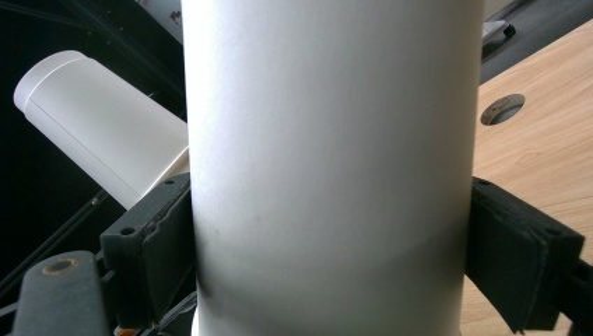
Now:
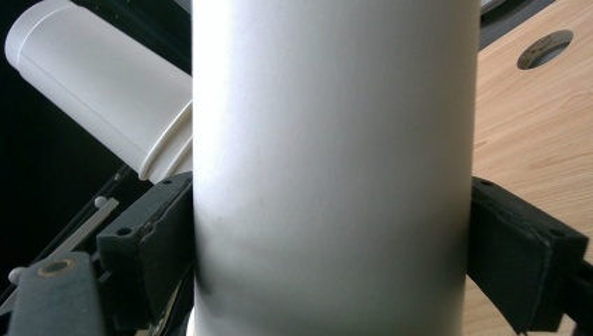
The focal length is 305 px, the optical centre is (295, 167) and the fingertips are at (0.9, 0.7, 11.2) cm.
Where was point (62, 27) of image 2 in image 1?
[71, 77]
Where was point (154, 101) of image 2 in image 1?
[151, 147]
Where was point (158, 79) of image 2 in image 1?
[157, 126]
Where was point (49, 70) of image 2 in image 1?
[55, 116]
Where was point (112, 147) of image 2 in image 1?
[108, 188]
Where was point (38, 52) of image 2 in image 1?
[46, 99]
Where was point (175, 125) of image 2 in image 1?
[170, 169]
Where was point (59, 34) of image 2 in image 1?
[68, 83]
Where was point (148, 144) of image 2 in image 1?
[143, 188]
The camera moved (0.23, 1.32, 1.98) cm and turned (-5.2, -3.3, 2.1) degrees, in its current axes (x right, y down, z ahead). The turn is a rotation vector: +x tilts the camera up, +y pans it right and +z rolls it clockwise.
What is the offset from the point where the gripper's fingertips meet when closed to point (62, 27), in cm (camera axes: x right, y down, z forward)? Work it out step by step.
Same point in image 1: (71, 77)
Lens distortion: small
With the camera's turn undone = (71, 77) rotated by (5.2, 3.3, -2.1) degrees = (87, 58)
Shift in y = 58 - 27 = 31 px
Pixels from centre = 58 - 167 = -109 px
Depth = (focal length * move down - pixels from centre * move ahead) / shift = (305 * 1.32 - (-109) * 1.98) / 31 = (402.6 - (-215.82)) / 31 = 618.42 / 31 = 19.9 cm
Right of the camera ~ -15.4 cm
Down from the camera ~ -9.3 cm
From the fingertips = (right, down, depth) - fingertips = (-15.4, -9.3, 19.9) - (0.9, 0.7, 11.2) = (-16.3, -10.0, 8.7) cm
Would the fingertips close on that exact spot? no
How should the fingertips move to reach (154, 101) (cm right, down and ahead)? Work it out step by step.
Same point in image 1: (151, 147)
Lens distortion: small
With the camera's turn undone = (151, 147) rotated by (5.2, 3.3, -2.1) degrees = (170, 125)
Shift in y = 125 - 101 = 24 px
Pixels from centre = 125 - 167 = -42 px
Depth = (focal length * move down - pixels from centre * move ahead) / shift = (305 * 1.32 - (-42) * 1.98) / 24 = (402.6 - (-83.16)) / 24 = 485.76 / 24 = 20.2 cm
Right of the camera = (x - centre x) * depth / focal length = (154 - 295) * 20.2 / 305 = -9.3 cm
Down from the camera = (y - centre y) * depth / focal length = (101 - 167) * 20.2 / 305 = -4.4 cm
From the fingertips = (right, down, depth) - fingertips = (-9.3, -4.4, 20.2) - (0.9, 0.7, 11.2) = (-10.2, -5.1, 9.0) cm
Would the fingertips close on that exact spot? no
